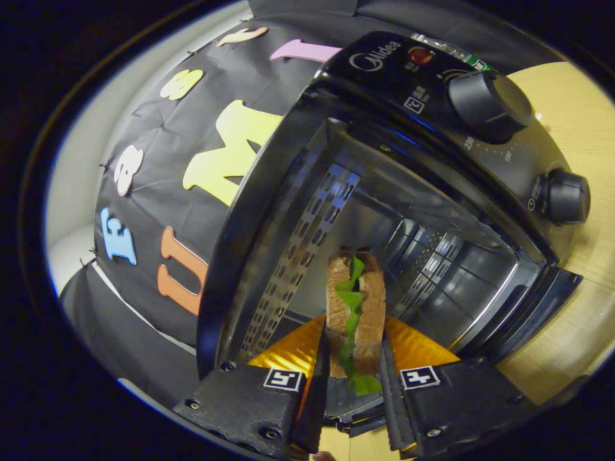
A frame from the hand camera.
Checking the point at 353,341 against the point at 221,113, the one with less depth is the point at 353,341.
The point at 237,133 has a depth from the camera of 52.8 cm.
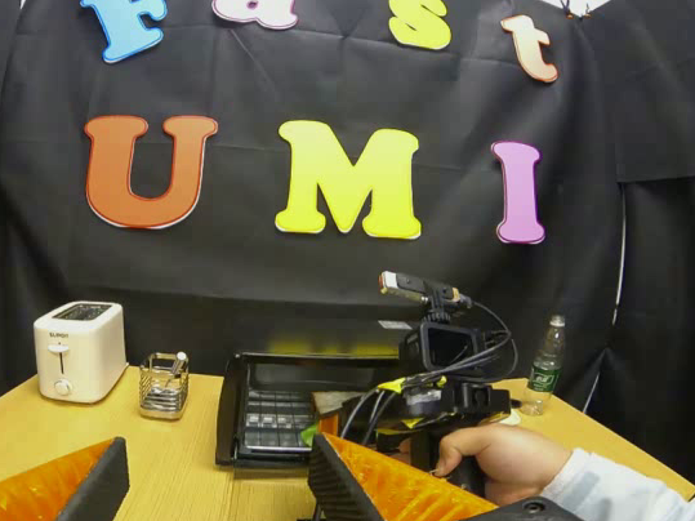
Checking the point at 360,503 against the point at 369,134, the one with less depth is the point at 360,503.
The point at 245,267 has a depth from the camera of 82.6 cm.
